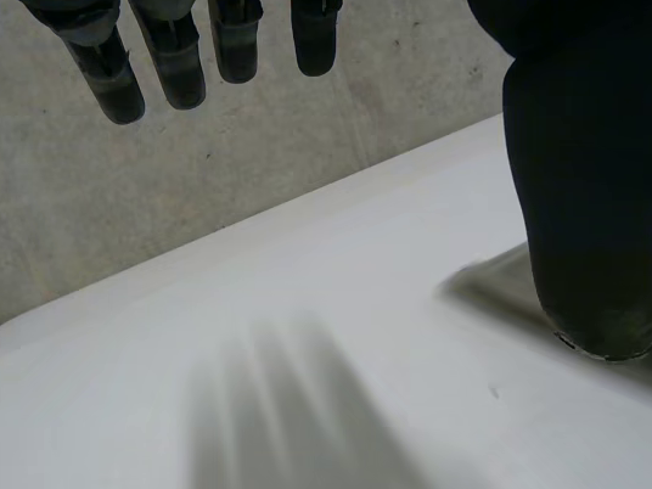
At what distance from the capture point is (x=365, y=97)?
694mm

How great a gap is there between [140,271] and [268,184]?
0.686 ft

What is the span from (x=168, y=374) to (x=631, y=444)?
27.2 centimetres

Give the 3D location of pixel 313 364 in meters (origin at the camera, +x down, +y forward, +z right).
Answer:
(0.069, 0.274, -0.007)

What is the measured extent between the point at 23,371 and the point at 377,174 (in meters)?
0.46

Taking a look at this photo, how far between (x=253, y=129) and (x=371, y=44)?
0.21 meters

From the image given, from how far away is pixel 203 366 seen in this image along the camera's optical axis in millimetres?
318

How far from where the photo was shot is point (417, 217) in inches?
17.25

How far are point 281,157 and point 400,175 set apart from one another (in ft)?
0.59

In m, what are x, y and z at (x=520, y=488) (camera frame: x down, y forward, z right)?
(0.084, 0.159, 0.066)

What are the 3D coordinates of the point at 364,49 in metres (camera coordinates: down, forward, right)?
(-0.275, 0.677, 0.054)

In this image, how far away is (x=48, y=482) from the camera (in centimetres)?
25.8

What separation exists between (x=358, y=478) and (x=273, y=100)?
0.56 m

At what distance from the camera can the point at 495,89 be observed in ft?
2.46

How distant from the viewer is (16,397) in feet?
1.25

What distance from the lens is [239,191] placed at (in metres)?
0.68

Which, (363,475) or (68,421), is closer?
(363,475)

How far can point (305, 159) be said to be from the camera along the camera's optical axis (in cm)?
69.1

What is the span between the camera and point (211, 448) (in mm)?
237

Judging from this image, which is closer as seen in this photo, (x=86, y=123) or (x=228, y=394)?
(x=228, y=394)

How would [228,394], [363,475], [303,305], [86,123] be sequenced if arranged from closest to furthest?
[363,475] < [228,394] < [303,305] < [86,123]

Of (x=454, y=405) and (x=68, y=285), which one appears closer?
(x=454, y=405)

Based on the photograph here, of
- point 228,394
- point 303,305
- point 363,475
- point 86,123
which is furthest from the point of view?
point 86,123
